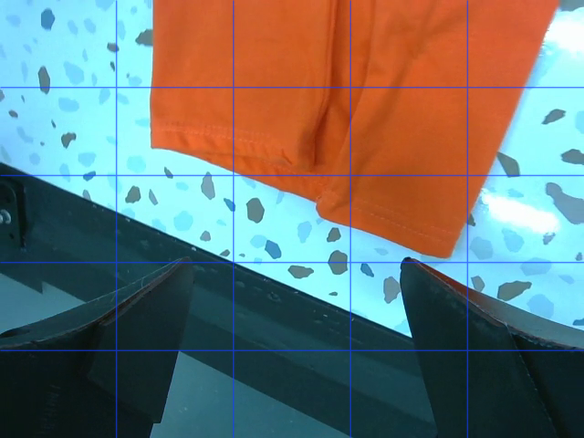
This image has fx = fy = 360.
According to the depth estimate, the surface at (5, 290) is 40.1cm from the camera.
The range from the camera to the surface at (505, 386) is 7.5cm.
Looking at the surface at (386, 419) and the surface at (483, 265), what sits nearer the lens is the surface at (483, 265).
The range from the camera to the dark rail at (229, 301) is 29.6cm.
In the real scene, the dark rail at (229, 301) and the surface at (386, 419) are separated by 15.7cm, point to point.
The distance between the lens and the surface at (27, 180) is 32.9cm.
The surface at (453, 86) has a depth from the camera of 19.2cm.
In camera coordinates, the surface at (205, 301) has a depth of 30.4cm.
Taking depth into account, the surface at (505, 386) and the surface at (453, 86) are 16.4cm apart.
